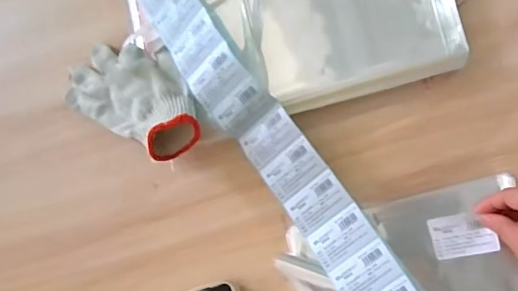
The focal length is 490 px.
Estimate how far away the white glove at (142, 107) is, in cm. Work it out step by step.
Edges: (73, 68), (193, 147)
Physical size ≈ 15.3 cm
Size in pixels = √((193 - 73)² + (147 - 68)²) = 144 px
Distance from the camera = focal length · physical size / size in pixels = 490 · 15.3 / 144 = 52.1 cm
